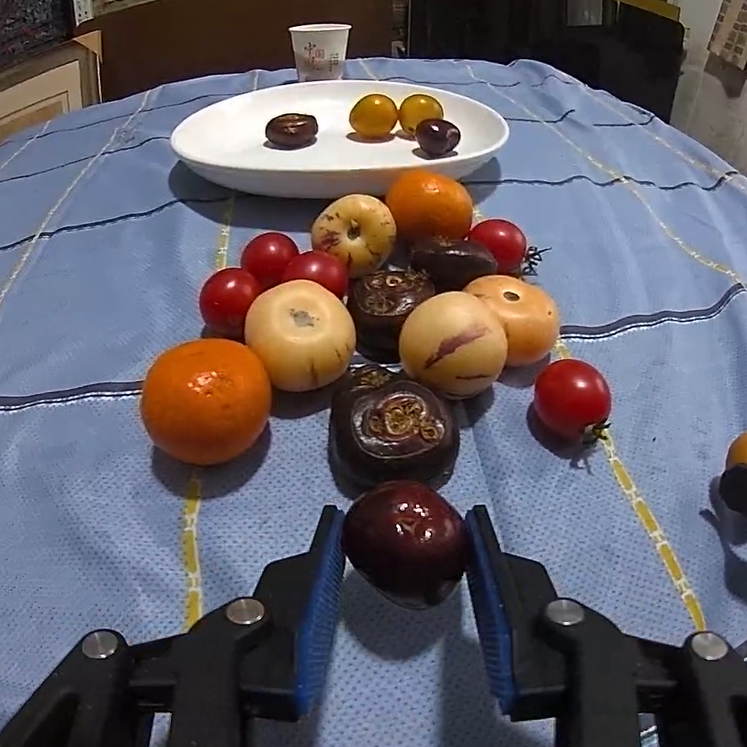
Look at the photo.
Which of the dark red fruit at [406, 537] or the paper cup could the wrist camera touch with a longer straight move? the paper cup
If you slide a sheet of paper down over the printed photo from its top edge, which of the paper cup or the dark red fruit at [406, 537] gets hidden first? the paper cup
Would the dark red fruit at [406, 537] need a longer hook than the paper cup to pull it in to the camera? no
